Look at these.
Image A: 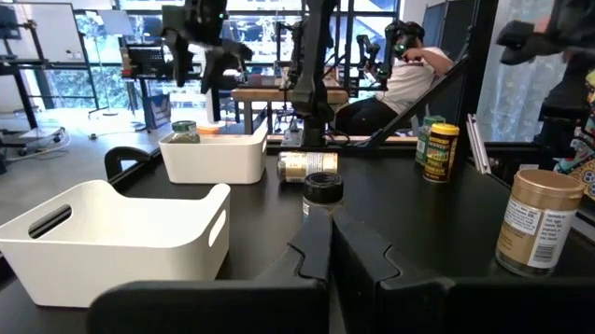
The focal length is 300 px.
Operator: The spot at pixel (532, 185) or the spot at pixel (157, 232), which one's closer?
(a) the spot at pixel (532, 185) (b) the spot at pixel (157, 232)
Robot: a
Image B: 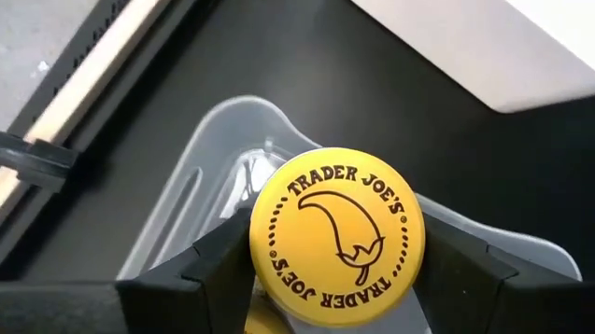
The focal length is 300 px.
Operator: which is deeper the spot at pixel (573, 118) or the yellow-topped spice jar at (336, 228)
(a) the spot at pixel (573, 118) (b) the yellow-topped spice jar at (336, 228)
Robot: a
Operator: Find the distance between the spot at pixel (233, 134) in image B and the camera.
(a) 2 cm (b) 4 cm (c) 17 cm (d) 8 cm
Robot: c
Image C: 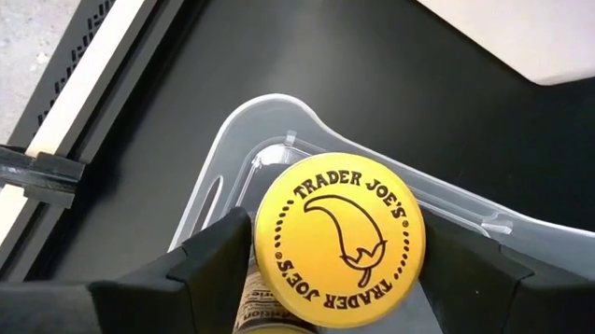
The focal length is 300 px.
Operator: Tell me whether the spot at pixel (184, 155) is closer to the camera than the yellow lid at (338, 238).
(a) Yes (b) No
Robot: b
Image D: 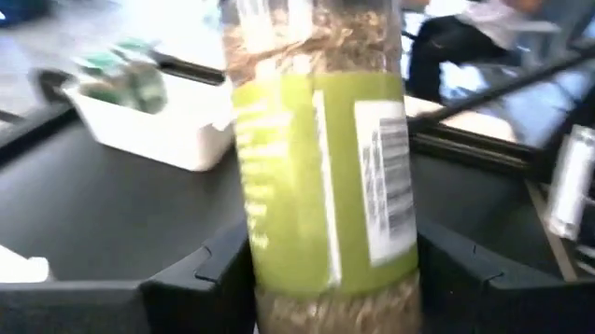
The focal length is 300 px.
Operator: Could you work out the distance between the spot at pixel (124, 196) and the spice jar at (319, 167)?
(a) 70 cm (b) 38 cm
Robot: b
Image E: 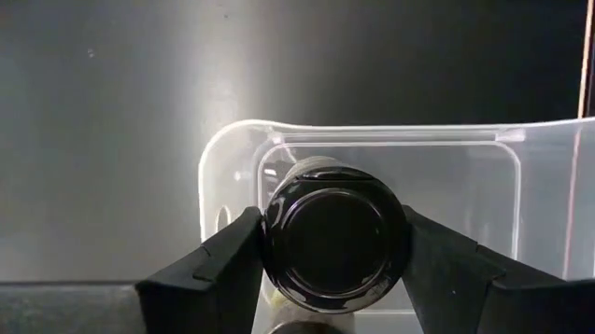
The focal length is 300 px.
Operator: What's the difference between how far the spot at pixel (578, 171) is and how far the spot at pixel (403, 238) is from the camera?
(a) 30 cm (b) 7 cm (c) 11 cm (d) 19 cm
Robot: c
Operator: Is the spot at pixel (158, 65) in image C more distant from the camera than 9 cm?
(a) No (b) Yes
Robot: b
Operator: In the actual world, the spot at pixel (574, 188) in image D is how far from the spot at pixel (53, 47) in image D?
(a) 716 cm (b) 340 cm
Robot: b
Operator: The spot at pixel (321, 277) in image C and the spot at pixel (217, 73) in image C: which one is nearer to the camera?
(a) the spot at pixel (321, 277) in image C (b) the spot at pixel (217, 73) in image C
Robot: a
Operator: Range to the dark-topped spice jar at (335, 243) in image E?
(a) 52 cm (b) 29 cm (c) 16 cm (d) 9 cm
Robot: d
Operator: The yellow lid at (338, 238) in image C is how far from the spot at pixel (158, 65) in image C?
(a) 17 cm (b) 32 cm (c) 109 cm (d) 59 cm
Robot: a
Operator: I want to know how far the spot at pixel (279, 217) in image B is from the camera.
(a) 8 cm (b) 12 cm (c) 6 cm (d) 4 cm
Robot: a
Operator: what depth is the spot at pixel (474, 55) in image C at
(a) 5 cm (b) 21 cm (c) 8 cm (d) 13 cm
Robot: b
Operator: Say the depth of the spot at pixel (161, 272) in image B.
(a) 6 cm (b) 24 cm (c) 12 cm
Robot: a
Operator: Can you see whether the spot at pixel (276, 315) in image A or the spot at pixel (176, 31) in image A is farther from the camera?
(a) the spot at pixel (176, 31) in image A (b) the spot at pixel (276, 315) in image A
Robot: a
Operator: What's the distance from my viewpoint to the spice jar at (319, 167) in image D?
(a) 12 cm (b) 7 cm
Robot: b
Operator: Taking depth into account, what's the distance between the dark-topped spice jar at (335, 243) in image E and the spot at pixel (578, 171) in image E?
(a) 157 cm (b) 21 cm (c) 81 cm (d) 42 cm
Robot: b
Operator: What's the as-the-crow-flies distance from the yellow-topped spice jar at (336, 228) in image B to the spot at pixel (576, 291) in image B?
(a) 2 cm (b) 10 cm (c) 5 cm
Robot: c
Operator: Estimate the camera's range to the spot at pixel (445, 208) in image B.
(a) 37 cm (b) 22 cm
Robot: b
